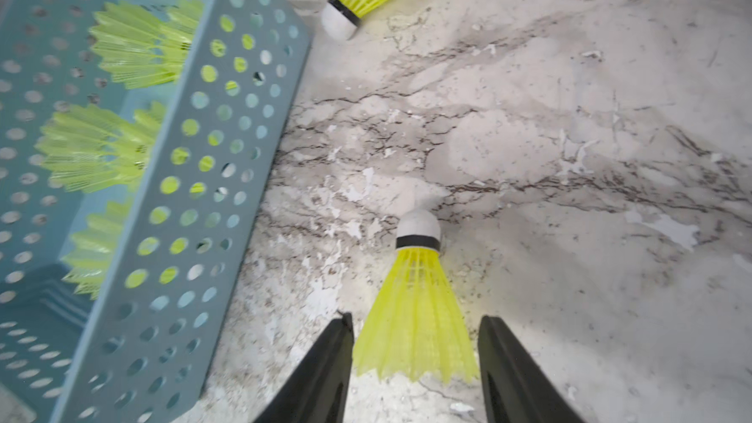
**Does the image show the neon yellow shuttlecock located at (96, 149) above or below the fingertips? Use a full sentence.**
The neon yellow shuttlecock located at (96, 149) appears above the fingertips in the image.

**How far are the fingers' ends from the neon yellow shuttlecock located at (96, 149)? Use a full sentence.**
Right now, the neon yellow shuttlecock located at (96, 149) is 266 mm from the gripper tips.

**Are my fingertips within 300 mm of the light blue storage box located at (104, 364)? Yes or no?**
Yes

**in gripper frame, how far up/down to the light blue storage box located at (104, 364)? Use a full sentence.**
The gripper's vertical error to the light blue storage box located at (104, 364), expressed in its own frame, is 42 mm down.

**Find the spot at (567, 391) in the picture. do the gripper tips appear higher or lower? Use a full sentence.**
In the picture, the gripper tips appear higher than the spot at (567, 391).

